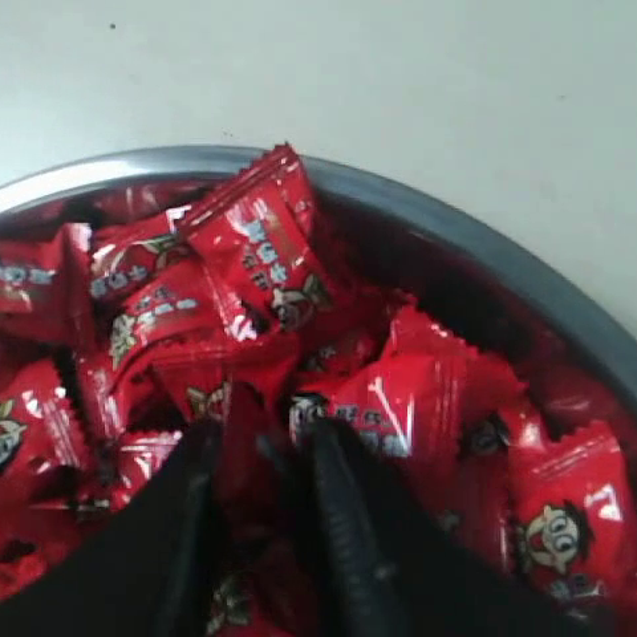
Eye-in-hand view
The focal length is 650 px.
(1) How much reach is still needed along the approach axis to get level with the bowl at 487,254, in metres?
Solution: 0.017
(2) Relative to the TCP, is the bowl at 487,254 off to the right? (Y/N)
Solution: Y
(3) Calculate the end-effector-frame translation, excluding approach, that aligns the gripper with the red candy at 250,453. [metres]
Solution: left: 0.003, up: 0.008
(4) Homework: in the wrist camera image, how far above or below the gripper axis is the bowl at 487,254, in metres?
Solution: up: 0.035
